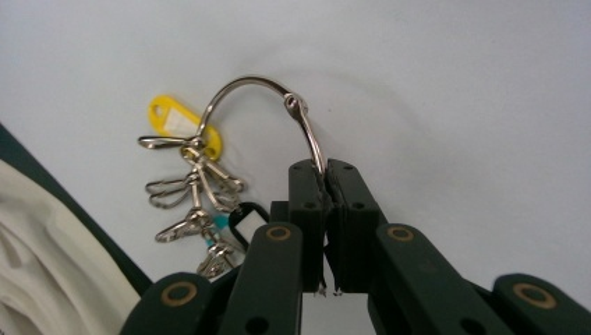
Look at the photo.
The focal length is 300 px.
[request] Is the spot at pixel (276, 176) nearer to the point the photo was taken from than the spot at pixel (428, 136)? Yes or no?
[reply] no
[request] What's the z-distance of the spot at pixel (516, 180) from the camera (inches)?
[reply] Depth: 4.8 in.
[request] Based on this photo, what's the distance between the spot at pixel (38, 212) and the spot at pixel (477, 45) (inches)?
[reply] About 14.6 in, straight-line.
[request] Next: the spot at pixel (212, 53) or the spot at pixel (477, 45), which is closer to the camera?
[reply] Pretty sure it's the spot at pixel (477, 45).
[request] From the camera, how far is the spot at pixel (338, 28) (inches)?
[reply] Close to 5.0 in.
